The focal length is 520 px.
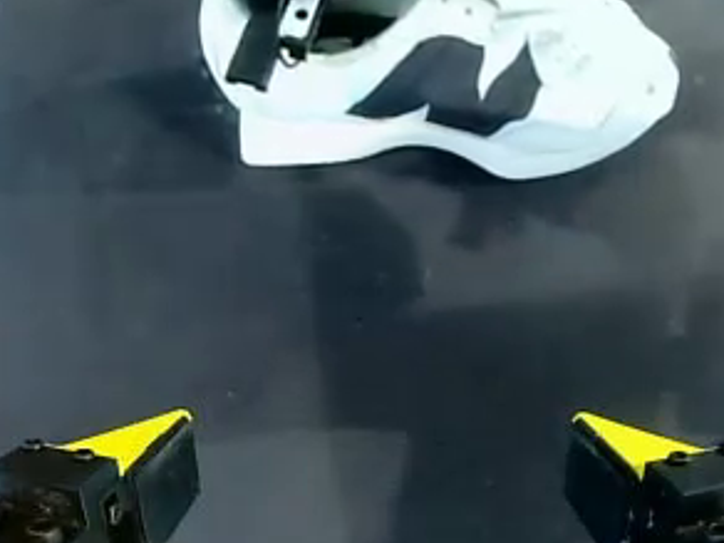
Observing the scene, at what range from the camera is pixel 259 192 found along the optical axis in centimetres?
30.3

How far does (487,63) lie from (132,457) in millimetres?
231

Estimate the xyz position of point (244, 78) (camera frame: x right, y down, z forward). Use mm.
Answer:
(-45, -72, 182)

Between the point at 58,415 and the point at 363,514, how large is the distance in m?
0.187

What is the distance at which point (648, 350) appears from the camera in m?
0.277

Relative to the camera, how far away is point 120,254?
0.962 feet

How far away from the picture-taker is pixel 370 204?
301 mm

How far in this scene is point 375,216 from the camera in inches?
11.76

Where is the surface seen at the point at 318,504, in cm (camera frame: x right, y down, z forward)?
(-2.4, 12.5, 25.9)

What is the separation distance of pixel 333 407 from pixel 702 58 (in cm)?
38.5

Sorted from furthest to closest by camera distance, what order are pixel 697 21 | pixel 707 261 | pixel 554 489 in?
pixel 697 21, pixel 707 261, pixel 554 489

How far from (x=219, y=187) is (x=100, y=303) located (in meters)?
0.102

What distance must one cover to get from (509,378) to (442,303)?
56mm

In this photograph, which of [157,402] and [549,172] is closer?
[157,402]

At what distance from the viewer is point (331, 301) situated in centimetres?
28.7

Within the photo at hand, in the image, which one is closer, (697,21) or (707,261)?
(707,261)

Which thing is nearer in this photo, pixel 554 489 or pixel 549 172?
pixel 554 489

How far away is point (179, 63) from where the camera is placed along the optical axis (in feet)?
1.076

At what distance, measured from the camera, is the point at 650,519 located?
0.069 m

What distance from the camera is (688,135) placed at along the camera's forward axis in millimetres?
314

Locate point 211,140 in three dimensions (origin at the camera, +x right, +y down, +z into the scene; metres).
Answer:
(-0.095, -0.081, 0.312)

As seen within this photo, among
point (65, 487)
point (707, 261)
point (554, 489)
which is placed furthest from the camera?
point (707, 261)

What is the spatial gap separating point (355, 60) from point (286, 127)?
2.61 inches
